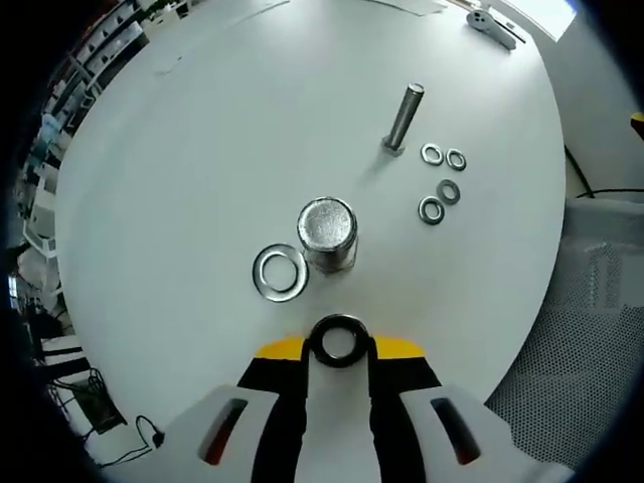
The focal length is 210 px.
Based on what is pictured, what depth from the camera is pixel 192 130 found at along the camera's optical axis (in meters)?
0.15

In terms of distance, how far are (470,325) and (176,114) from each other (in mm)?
347

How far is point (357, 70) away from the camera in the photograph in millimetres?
158

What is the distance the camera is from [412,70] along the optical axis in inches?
6.26

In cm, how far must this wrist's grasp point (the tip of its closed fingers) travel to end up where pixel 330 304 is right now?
1.4

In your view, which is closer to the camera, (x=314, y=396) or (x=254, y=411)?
(x=254, y=411)

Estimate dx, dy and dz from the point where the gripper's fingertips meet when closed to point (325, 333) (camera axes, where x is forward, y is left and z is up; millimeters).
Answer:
(2, 2, -6)

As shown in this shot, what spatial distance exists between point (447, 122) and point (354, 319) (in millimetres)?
182

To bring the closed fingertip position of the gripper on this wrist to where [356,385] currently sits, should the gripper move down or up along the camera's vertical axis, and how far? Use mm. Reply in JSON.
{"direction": "down", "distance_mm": 46}

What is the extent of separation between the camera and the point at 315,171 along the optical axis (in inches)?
5.57

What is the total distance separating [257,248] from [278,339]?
0.204 ft

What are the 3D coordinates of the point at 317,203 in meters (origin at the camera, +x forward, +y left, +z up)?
(0.068, 0.005, 0.013)

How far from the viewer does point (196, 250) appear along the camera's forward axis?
0.443 ft

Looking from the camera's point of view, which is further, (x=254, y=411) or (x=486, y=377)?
(x=486, y=377)

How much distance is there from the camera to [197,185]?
0.465 ft

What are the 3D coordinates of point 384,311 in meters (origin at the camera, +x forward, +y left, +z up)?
(0.129, -0.033, -0.043)

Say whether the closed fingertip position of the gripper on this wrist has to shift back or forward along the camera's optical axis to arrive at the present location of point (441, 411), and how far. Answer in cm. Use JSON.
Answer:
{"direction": "back", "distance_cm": 7.7}

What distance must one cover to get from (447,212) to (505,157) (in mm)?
109

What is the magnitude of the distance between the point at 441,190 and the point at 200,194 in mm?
183

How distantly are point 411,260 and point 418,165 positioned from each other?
0.232 ft

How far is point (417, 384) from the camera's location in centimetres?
6.2

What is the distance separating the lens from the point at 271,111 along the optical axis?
150mm

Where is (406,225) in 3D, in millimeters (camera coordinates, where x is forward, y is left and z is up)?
(136, -49, 12)

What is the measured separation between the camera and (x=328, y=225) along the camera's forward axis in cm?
6.7
